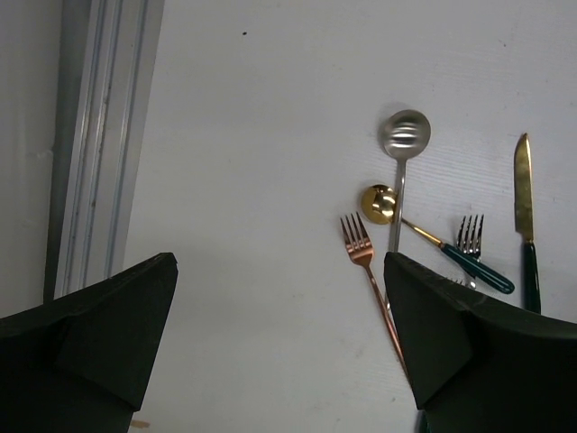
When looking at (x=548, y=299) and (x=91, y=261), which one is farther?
(x=91, y=261)

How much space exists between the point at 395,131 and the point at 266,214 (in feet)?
0.525

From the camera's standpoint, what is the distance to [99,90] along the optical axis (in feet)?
1.353

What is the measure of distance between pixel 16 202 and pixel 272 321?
32.1 cm

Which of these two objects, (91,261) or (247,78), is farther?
(91,261)

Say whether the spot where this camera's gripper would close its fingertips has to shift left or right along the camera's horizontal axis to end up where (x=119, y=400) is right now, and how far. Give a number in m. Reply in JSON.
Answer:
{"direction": "left", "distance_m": 0.043}

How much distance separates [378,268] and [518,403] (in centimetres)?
32.5

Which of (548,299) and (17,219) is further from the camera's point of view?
(17,219)

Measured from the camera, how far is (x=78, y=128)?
0.428 meters

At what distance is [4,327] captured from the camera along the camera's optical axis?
0.074m

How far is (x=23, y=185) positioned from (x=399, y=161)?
428 mm

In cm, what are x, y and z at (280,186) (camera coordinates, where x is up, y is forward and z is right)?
(3.8, 38.6, -1.1)

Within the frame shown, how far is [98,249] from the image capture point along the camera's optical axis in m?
0.423

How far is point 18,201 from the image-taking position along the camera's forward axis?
40.0 centimetres

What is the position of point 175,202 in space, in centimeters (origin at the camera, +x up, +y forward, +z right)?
(2.1, 39.4, -12.9)

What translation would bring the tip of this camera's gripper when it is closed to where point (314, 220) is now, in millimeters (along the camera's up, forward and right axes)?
(17, 236, 31)

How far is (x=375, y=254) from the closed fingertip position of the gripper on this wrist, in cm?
25.3

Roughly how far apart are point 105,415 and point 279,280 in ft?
0.984

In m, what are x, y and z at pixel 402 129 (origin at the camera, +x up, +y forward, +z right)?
(0.093, 0.355, 0.113)

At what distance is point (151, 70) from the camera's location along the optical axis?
398 mm

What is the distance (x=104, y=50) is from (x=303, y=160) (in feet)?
0.882

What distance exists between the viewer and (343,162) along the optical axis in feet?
1.251

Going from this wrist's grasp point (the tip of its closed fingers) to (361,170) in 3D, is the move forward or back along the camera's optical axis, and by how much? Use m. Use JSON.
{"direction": "forward", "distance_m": 0.231}

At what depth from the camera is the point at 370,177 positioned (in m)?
0.380

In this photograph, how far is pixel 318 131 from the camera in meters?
0.382
